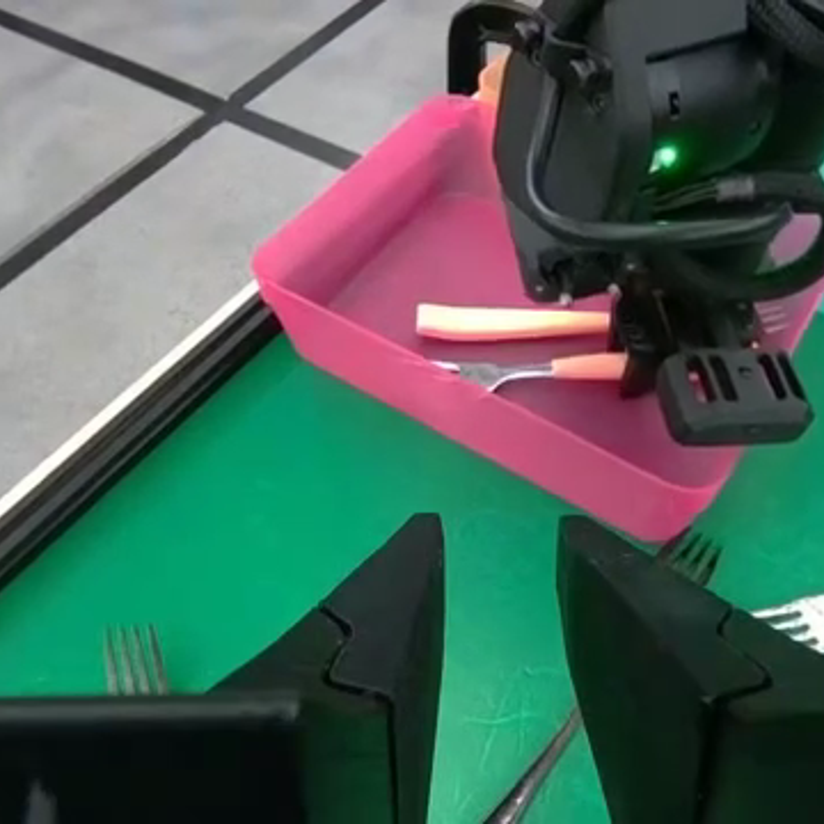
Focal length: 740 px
Operator: If the gripper moves 800mm in the direction it points, is it still short of the pink bin at <378, 310>, or not? Reply YES or NO.
Robot: NO
Operator: Is the pink bin at <378, 310> sitting left or right of the fingertips?
Robot: left
